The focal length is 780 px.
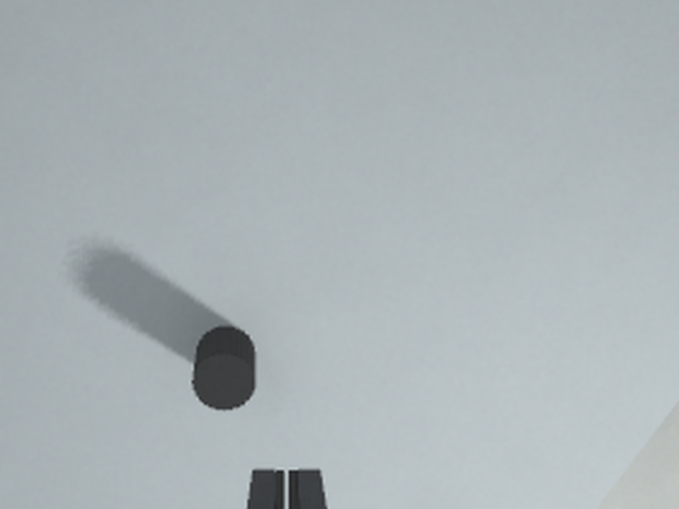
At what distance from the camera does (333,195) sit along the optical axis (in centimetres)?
25.8

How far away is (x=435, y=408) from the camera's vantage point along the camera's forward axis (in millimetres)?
286

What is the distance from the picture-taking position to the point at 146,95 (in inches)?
9.52

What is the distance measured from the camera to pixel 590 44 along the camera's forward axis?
0.25 meters

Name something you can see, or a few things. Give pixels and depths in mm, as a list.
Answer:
- cap (224, 369): 246 mm

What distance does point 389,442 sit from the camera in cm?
28.8

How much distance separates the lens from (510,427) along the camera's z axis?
291 millimetres

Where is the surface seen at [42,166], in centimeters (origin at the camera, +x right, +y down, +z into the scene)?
(-9.4, -2.8, 24.4)

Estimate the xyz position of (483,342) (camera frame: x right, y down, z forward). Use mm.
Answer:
(51, 32, 280)

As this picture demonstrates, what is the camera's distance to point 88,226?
252 mm

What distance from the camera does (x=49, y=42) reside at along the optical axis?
0.23 meters
